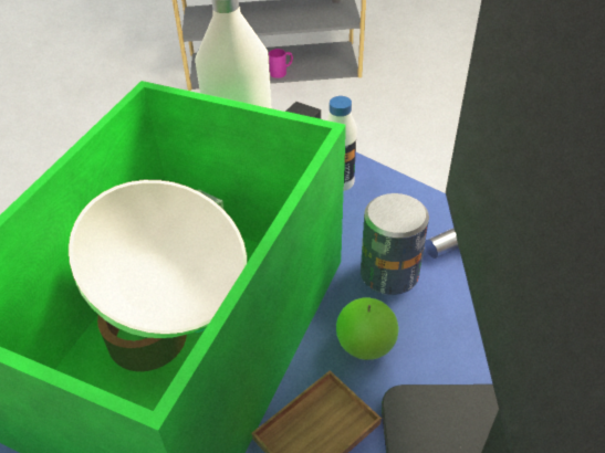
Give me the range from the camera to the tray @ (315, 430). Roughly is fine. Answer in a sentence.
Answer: In camera coordinates, the tray @ (315, 430) has a depth of 664 millimeters.
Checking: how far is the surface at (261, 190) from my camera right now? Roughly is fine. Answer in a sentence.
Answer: Relative to the camera, the surface at (261, 190) sits at a depth of 784 millimeters.
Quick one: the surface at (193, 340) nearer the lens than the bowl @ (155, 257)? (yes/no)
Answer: No
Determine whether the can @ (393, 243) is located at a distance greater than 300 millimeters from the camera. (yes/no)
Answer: Yes
